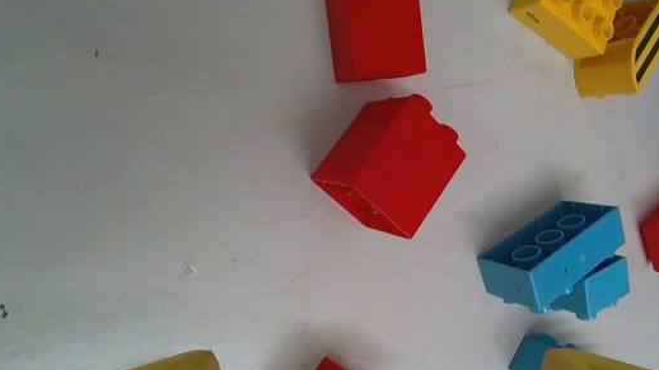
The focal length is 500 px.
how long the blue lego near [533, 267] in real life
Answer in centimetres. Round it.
7 centimetres
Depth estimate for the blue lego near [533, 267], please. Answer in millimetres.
206 millimetres
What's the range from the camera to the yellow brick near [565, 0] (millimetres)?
216 millimetres
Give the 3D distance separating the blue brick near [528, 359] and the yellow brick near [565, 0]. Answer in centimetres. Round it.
17 centimetres
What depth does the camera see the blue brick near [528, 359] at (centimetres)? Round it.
24 centimetres
